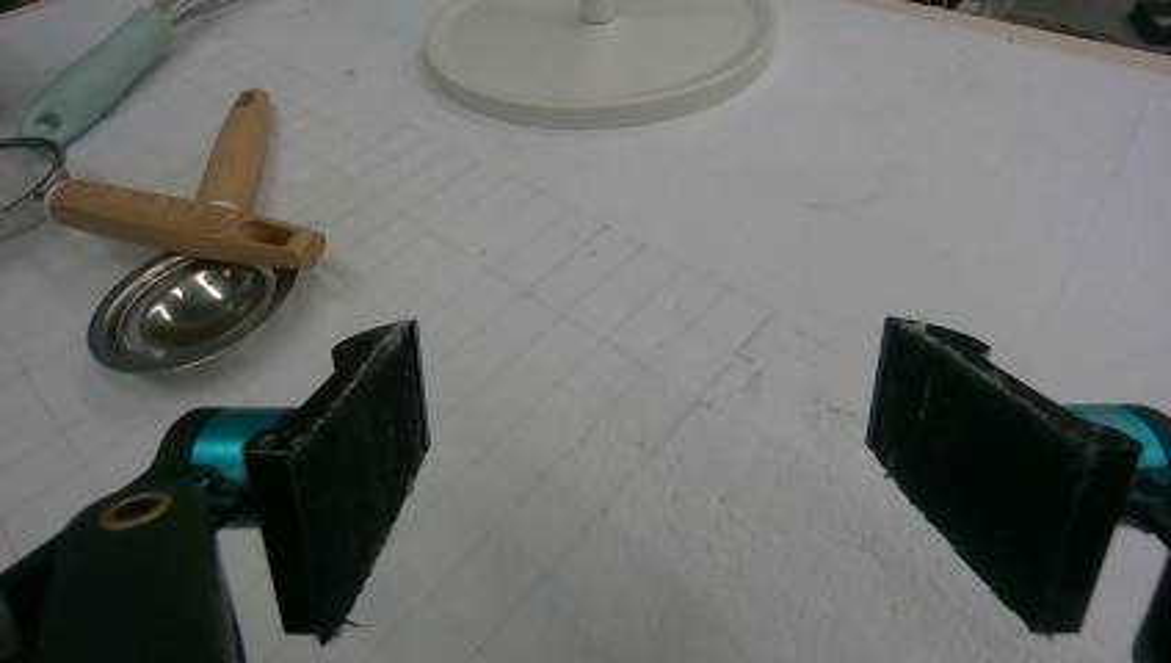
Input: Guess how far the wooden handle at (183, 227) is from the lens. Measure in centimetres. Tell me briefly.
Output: 22.1 cm from the camera.
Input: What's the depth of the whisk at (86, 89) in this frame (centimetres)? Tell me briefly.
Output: Close to 32.9 cm.
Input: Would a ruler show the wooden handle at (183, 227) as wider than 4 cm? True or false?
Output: False
